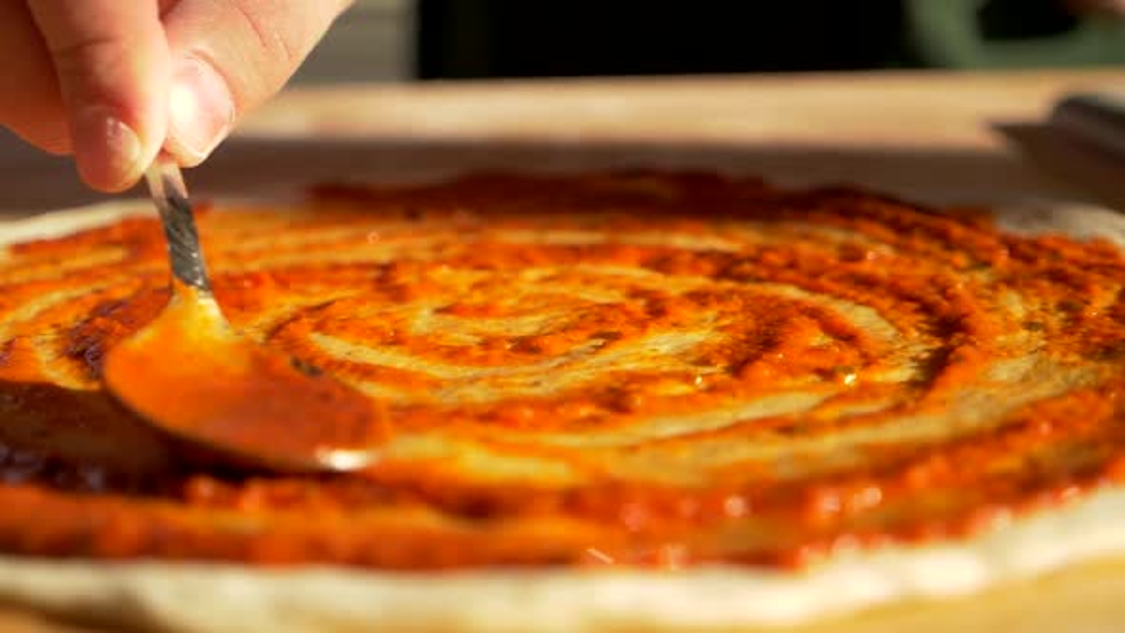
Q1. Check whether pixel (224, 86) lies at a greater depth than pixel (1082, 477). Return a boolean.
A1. true

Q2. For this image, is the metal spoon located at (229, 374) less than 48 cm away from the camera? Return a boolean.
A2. true

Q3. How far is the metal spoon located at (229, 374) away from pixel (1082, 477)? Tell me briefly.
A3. Looks like 14.3 cm.

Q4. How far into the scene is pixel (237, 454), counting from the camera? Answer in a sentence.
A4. It's roughly 32.2 cm from the lens.

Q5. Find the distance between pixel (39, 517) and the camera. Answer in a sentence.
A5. The camera is 31.3 cm from pixel (39, 517).

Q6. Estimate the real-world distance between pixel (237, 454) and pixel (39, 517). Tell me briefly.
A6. roughly 3.2 cm

